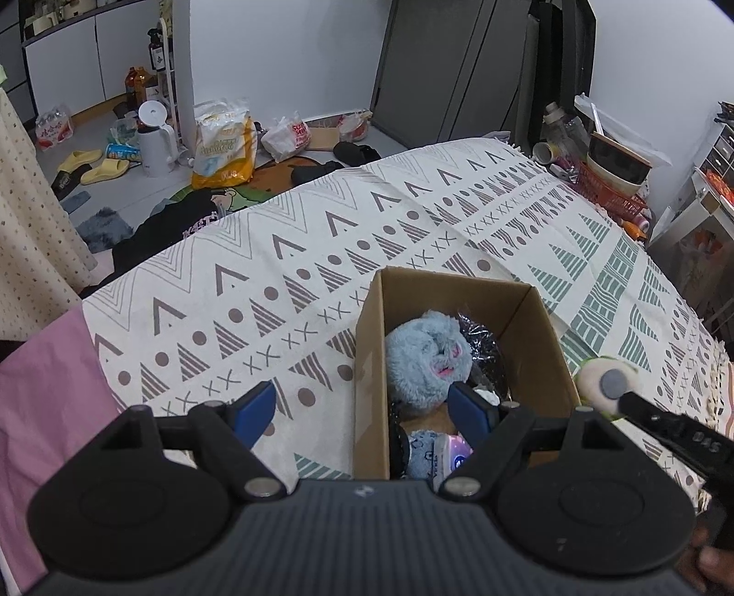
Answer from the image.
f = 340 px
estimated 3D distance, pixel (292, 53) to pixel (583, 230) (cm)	123.2
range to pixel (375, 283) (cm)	28.4
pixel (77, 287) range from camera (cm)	52.8
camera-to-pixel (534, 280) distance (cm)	43.7
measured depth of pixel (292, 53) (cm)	107.3
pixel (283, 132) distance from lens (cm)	121.8
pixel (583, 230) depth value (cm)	53.6
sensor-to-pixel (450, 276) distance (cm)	29.3
